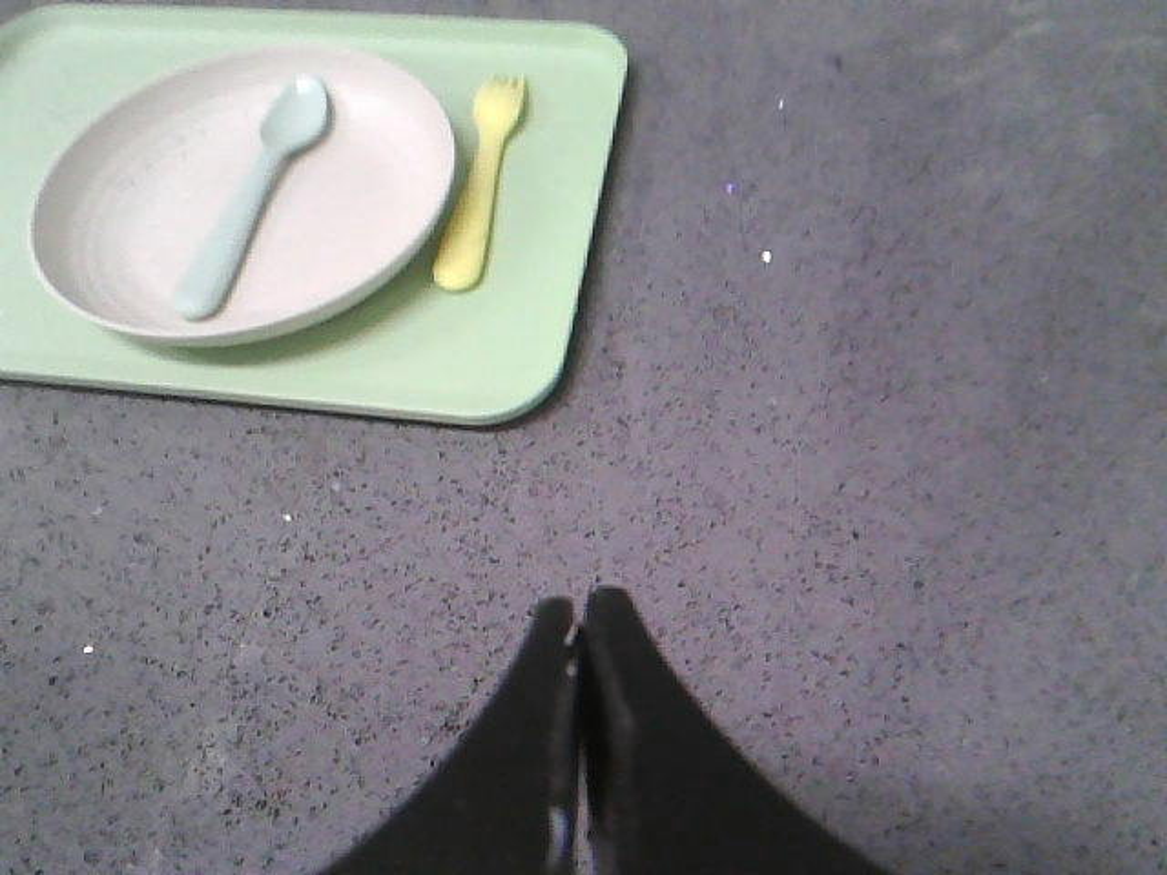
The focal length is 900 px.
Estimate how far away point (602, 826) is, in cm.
8.9
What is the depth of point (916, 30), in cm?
51.0
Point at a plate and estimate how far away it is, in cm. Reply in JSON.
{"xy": [132, 199], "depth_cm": 45.2}
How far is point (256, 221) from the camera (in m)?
0.437
